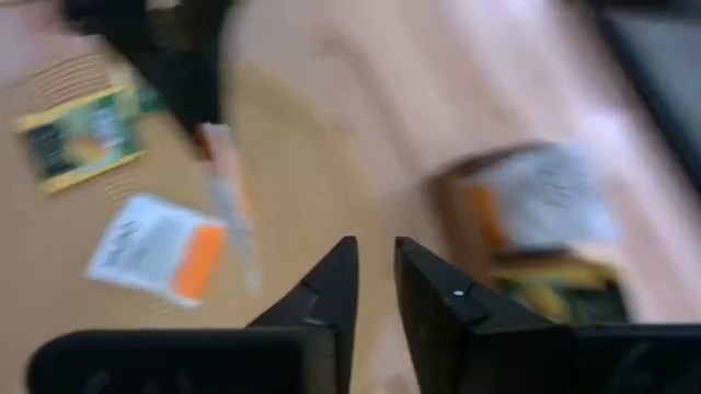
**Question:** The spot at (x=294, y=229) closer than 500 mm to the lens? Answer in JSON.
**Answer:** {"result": true}

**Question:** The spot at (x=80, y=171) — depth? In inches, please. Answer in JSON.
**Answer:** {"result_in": 10.6}

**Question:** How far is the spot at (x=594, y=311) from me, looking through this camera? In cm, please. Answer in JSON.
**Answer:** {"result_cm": 22.9}

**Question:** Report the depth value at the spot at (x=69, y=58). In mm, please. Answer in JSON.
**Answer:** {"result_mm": 284}

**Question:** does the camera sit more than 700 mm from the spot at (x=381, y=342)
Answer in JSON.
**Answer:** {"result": false}

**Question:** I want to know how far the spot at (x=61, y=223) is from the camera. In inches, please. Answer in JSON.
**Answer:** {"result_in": 10.3}

